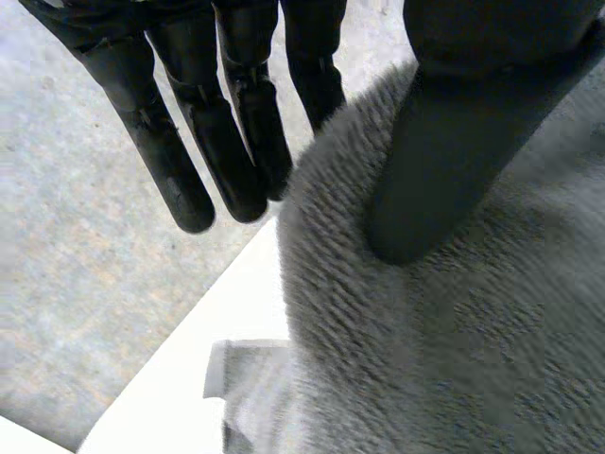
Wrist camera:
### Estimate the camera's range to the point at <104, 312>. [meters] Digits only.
0.614

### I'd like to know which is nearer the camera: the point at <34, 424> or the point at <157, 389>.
point at <157, 389>

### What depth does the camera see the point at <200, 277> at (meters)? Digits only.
0.664

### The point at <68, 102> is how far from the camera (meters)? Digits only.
0.573

